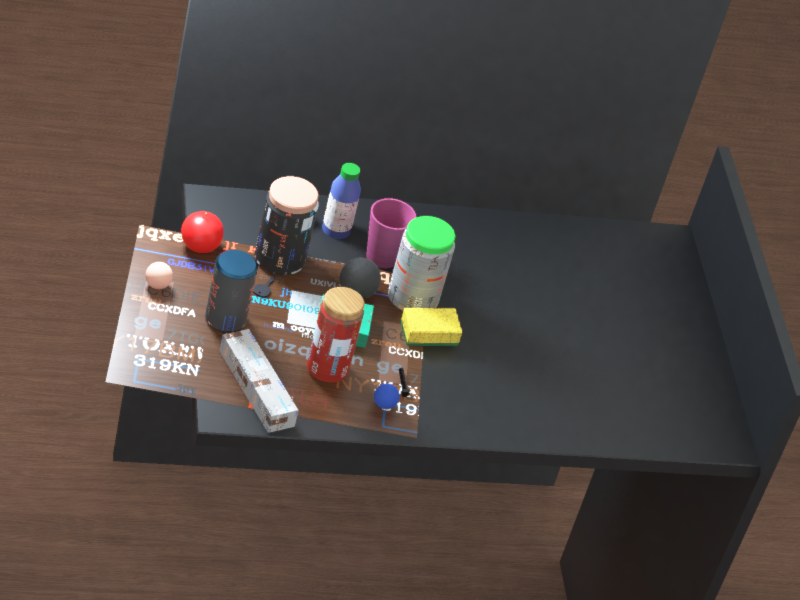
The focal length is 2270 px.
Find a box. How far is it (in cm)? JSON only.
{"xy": [258, 380], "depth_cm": 343.0}
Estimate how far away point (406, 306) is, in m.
3.645
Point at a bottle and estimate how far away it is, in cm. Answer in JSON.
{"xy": [342, 202], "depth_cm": 370.4}
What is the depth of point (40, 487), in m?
4.470
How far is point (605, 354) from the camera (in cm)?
368.3
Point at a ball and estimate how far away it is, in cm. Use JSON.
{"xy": [386, 396], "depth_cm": 346.5}
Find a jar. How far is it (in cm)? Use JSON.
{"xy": [335, 334], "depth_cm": 343.2}
